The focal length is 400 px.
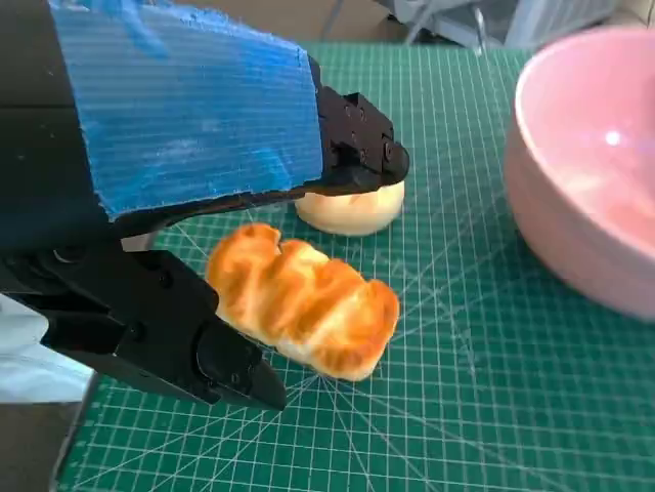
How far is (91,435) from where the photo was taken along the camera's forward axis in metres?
0.213

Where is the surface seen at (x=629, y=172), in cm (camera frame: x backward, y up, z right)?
(-29.4, 5.6, 22.5)

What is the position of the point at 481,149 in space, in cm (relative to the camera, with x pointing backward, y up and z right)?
(-33.1, 8.2, 12.9)

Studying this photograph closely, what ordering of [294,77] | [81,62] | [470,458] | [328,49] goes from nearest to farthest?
[81,62], [294,77], [470,458], [328,49]

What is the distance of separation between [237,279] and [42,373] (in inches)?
5.12

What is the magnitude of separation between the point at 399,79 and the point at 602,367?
0.294 m

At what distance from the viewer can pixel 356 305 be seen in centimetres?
19.9

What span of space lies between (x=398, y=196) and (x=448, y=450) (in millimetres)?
150

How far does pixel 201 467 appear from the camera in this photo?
203 mm

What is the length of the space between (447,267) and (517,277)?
4.5 cm

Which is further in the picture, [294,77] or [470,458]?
[470,458]

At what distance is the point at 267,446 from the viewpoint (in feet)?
0.683

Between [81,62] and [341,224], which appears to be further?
[341,224]

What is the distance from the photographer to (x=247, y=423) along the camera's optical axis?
0.704 ft

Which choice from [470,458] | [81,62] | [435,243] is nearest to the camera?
[81,62]

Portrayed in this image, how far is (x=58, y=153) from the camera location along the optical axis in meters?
0.050

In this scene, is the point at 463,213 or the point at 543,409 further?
the point at 463,213

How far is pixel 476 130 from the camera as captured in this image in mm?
344

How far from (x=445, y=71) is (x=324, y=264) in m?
0.282

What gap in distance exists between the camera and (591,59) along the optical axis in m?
0.262

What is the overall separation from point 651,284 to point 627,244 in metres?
0.026

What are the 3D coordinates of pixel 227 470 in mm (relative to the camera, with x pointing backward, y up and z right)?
(-202, -113, -50)

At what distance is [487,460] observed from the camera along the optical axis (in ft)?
0.664
